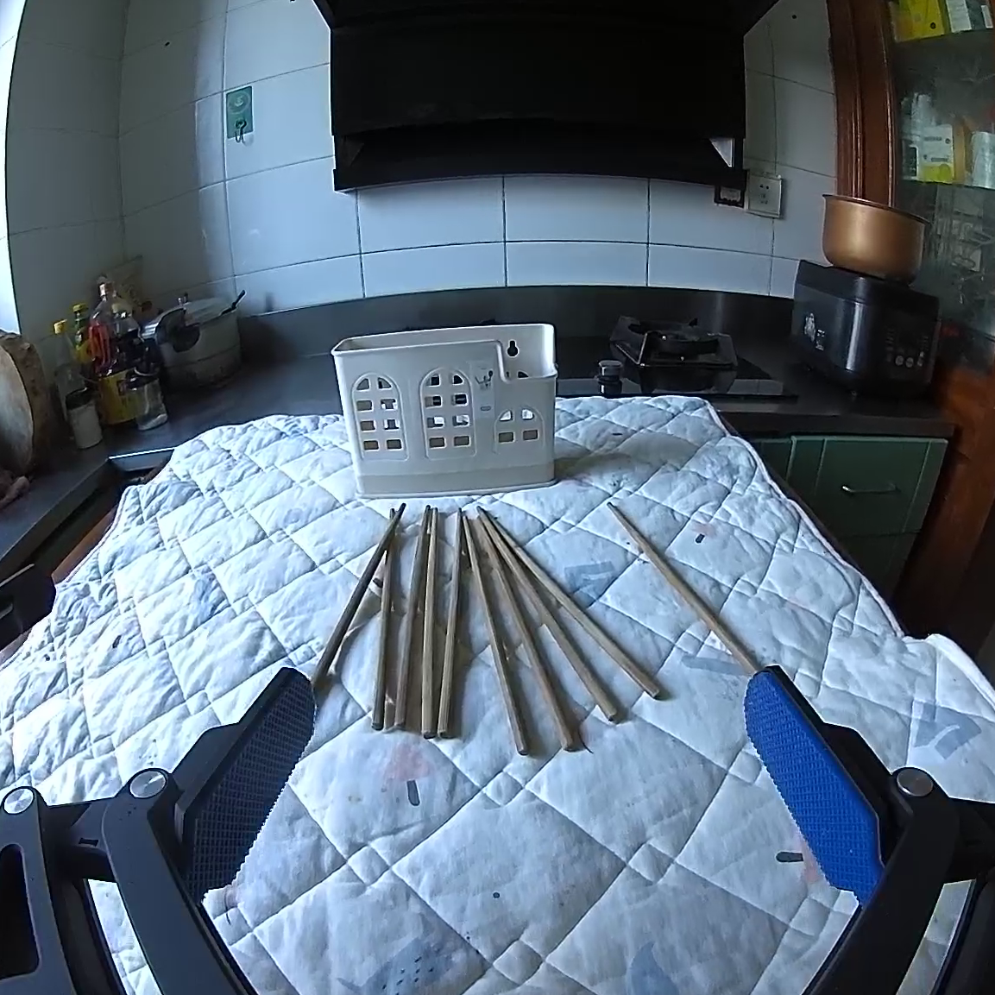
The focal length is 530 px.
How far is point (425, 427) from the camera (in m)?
0.45
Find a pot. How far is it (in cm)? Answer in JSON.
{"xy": [869, 237], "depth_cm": 70.6}
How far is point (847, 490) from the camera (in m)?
0.81
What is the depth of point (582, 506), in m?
0.46
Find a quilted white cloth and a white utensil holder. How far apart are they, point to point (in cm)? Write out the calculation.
Quilted white cloth: pixel (456, 896), depth ≈ 18.5 cm
White utensil holder: pixel (447, 412), depth ≈ 44.8 cm
Offset in the image plane ≈ 25.7 cm
Depth offset = 44.8 - 18.5 = 26.3 cm
Distance = √(offset in the image plane² + depth offset²) = √(25.7² + 26.3²) = 36.8 cm
